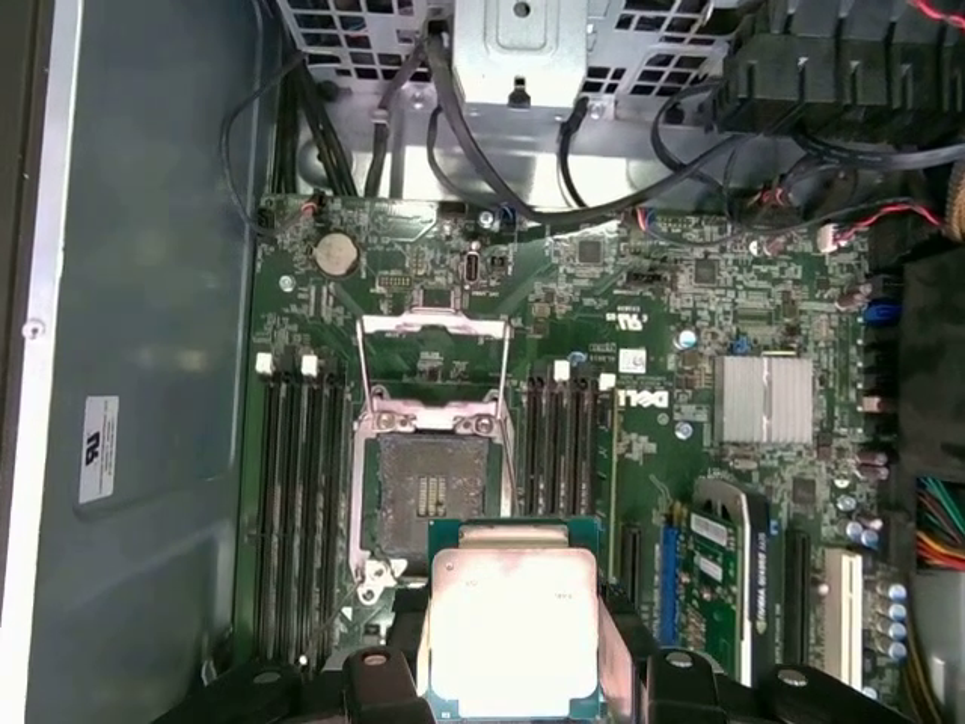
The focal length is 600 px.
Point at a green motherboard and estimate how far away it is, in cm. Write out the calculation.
Location: (608, 346)
Opposite edges: (245, 428), (855, 454)
Span in pixels = sqrt((855 - 245)**2 + (454 - 428)**2) = 611 px
Actual span ~ 29.8 cm
Distance = focal length * actual span / span in pixels = 600 * 29.8 / 611 = 29.3 cm
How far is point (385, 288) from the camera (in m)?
0.290
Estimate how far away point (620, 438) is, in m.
0.290
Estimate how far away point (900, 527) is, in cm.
27.6
